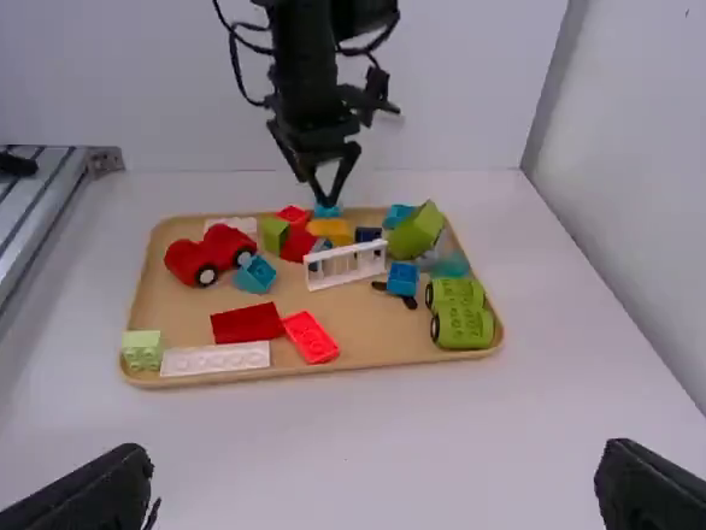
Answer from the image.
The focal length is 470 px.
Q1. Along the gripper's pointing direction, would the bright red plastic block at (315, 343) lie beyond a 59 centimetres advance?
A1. No.

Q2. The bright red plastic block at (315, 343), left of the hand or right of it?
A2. left

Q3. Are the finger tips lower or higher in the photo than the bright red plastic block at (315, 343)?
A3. Lower.

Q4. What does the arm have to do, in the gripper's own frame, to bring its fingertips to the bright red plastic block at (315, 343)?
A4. 5.9 centimetres to the left / 17.0 centimetres down / 32.0 centimetres forward.

